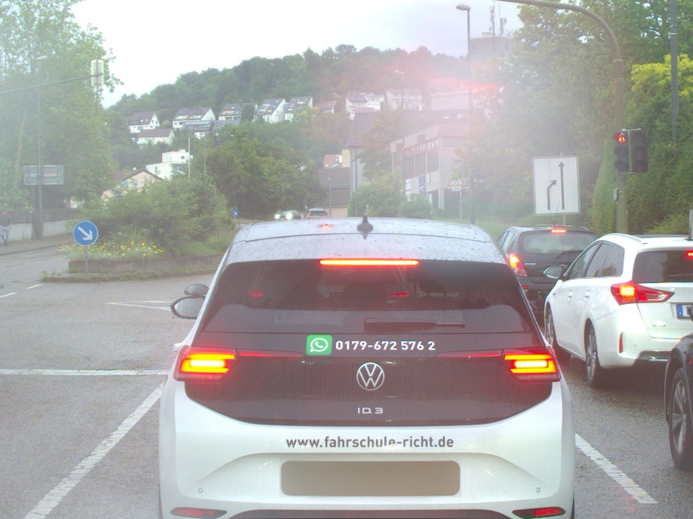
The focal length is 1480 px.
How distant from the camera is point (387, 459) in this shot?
5.72m

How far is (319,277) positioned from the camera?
597 centimetres

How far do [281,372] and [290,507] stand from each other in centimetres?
52

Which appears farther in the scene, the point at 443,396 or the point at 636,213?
the point at 636,213

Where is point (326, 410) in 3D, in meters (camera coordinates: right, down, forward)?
(-0.08, 0.58, 5.76)

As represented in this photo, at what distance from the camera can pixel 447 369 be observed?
5826mm

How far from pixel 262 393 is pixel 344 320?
0.45 m

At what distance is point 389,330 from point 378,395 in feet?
0.84

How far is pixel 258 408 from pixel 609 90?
1653 inches

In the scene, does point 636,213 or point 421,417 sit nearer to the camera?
point 421,417

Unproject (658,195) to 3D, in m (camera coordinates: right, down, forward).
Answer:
(6.83, -1.39, 32.42)

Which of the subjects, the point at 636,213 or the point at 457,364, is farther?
the point at 636,213

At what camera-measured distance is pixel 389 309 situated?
575cm

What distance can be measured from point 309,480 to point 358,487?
22 cm

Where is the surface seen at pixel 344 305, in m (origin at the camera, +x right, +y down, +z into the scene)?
(-0.01, 0.18, 5.84)

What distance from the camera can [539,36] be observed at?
5795 centimetres

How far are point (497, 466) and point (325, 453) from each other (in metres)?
0.67

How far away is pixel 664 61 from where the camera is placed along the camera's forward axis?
54.5m

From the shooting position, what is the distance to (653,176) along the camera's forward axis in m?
33.1

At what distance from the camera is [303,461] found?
572 cm

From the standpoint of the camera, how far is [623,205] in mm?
34407
